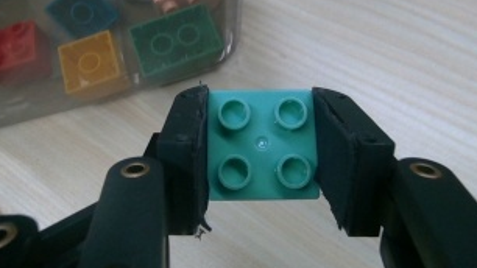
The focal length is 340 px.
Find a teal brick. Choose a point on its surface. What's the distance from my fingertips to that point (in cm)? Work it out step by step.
Where the fingertips would meet: at (256, 111), depth ≈ 11.2 cm
Teal brick: at (261, 122), depth ≈ 9.6 cm
Ahead = object depth − fingertip depth = 9.6 − 11.2 = -1.6 cm
Right of the fingertips ≈ 0.0 cm
Down from the fingertips ≈ 0.2 cm
Total distance = √(ahead² + right² + down²) = √((-1.6)² + 0.0² + 0.2²) = 1.6 cm
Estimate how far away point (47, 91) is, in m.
0.180
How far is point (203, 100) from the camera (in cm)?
9.3
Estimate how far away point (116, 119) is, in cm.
20.9
